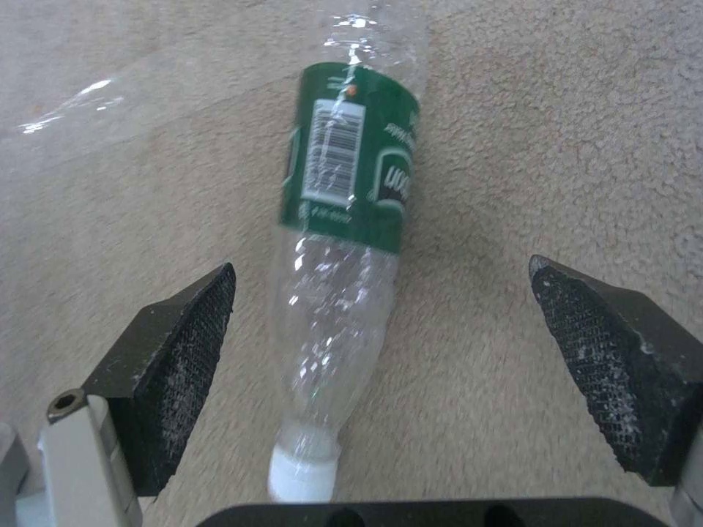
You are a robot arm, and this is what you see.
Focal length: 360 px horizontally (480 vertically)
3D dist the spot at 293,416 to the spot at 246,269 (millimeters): 81
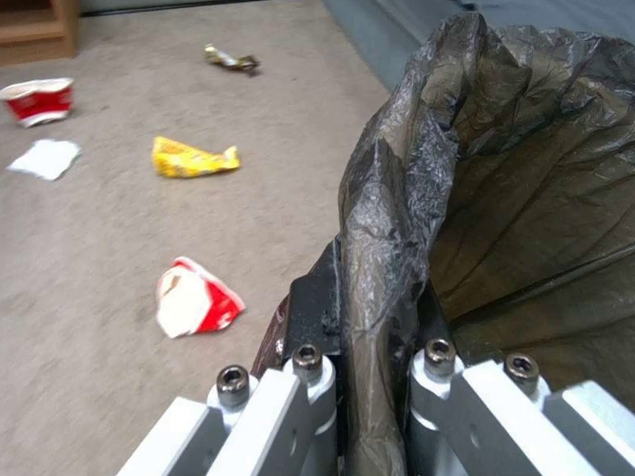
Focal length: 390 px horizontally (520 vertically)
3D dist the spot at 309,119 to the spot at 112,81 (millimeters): 608
